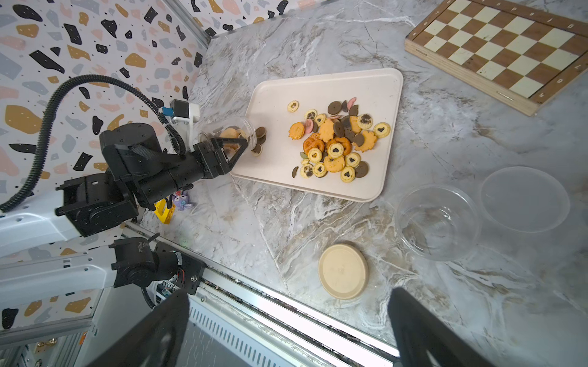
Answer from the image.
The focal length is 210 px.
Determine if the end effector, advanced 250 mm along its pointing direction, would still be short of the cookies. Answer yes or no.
yes
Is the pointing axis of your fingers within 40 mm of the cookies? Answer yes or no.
no
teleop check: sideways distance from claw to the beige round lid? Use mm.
It's 87 mm right.
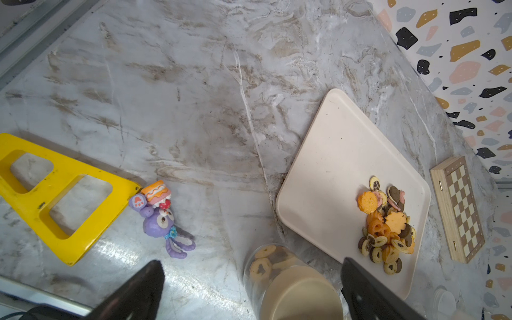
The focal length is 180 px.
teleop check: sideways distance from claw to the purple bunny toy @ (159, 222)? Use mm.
It's 104 mm left.
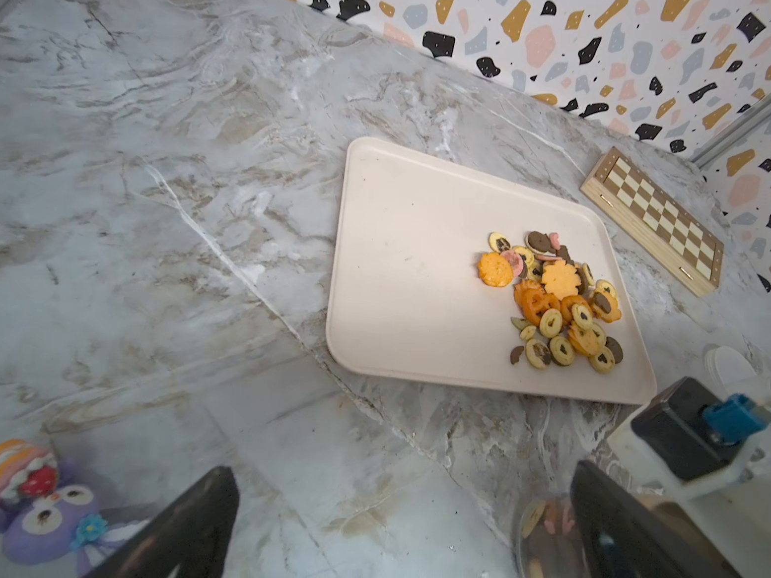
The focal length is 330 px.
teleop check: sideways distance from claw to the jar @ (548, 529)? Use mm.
It's 106 mm right.
